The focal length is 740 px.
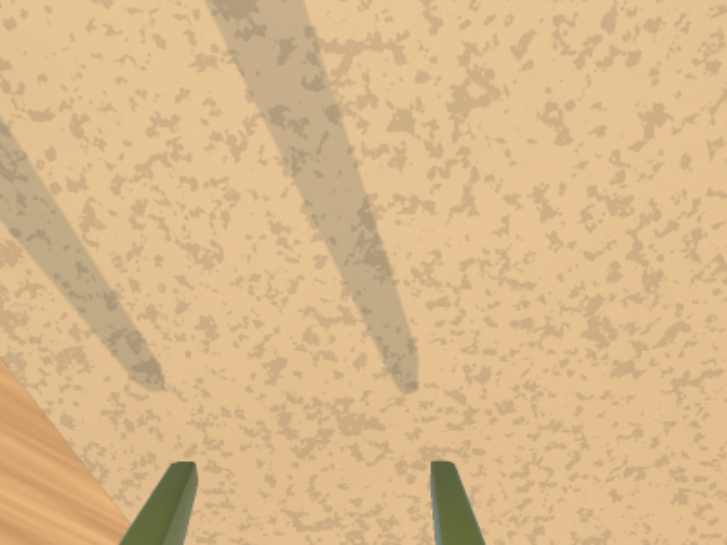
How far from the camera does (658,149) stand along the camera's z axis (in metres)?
0.108

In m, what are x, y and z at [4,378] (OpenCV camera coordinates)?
(-0.110, 0.033, 0.227)

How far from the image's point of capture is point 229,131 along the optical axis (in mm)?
108

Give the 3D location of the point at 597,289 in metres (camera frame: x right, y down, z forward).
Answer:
(0.037, 0.003, 0.117)

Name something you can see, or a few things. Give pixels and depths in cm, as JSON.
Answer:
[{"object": "box", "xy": [431, 251], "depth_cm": 11.5}]

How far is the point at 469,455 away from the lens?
0.430 ft

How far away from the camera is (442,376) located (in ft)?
0.408

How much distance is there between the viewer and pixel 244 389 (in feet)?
0.413

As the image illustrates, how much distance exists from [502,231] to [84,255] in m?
0.064

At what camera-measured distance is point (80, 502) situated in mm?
248

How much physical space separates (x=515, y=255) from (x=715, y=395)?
0.045m

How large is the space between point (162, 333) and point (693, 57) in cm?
8.9

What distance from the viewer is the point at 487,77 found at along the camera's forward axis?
0.104 metres

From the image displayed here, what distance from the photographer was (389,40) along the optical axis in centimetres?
10.2
